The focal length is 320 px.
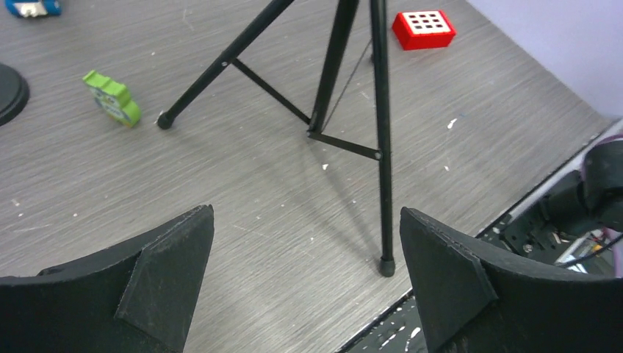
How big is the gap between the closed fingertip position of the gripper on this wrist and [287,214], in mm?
255

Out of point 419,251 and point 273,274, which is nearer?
point 419,251

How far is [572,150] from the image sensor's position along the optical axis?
523 mm

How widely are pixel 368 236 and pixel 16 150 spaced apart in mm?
450

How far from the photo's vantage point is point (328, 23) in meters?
0.577

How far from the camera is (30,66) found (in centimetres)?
44.4

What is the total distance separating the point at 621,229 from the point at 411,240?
1.251ft

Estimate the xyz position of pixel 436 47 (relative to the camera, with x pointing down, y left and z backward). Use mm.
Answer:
(-246, -234, -590)

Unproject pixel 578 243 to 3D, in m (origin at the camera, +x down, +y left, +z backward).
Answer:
(0.089, -0.372, -0.436)

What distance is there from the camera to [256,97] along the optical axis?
47.7 cm

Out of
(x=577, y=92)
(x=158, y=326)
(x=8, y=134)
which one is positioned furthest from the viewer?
(x=577, y=92)

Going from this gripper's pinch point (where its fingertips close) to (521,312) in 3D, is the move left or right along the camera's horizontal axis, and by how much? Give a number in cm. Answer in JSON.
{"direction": "right", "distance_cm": 4.6}

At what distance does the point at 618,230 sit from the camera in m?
0.359

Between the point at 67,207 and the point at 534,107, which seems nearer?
the point at 67,207

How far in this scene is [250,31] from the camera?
0.982 ft

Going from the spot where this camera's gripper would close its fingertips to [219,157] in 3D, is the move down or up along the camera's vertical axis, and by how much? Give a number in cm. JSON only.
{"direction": "up", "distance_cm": 4.6}

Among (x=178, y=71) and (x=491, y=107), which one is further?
(x=491, y=107)

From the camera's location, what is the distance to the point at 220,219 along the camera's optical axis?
1.264ft

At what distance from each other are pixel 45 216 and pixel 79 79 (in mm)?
207

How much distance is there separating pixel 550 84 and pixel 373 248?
1.635ft

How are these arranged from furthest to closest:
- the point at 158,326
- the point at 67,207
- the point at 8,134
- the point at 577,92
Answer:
the point at 577,92
the point at 8,134
the point at 67,207
the point at 158,326

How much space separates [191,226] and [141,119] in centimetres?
37.3

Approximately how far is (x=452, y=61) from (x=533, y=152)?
213mm

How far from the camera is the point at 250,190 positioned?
0.408 m

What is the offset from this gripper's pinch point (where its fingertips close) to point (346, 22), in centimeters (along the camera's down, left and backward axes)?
(-15.8, -3.4, -13.5)

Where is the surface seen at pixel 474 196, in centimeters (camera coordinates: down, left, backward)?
(2.6, -23.4, -45.3)

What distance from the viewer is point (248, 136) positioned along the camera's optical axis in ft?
1.458
